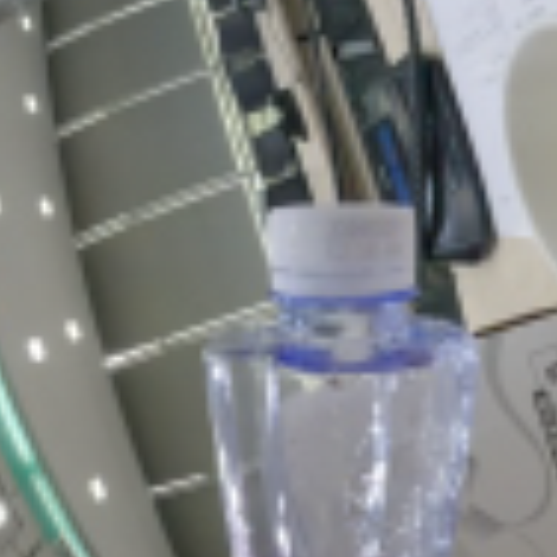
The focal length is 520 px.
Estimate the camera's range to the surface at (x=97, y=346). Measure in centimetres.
Its depth is about 523.6 cm.
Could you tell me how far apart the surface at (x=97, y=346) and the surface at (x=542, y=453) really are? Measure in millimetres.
Close to 5414 mm.
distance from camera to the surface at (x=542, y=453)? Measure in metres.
Approximately 0.271 m.
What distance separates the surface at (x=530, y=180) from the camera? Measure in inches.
The surface at (x=530, y=180) sits about 5.9 in away.
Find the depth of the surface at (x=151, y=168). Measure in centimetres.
About 546.2 cm.
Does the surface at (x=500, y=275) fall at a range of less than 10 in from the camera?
no
